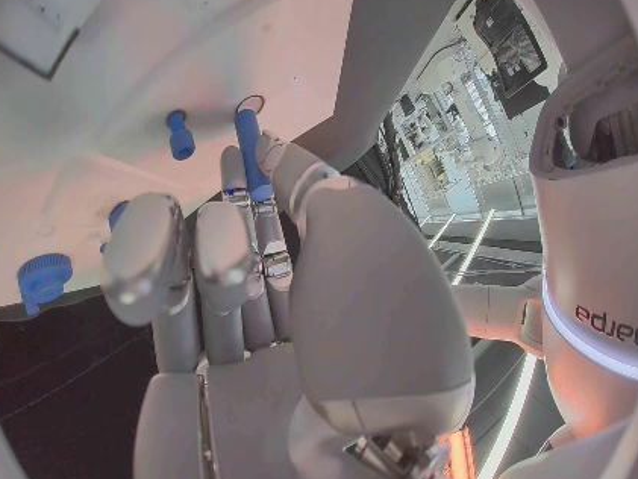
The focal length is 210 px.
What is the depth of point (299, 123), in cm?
20.8
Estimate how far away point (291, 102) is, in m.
0.166
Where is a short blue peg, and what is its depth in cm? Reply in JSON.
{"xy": [179, 132], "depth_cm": 9.1}
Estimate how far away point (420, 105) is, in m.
2.743
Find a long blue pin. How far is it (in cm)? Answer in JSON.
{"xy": [249, 149], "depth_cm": 12.6}
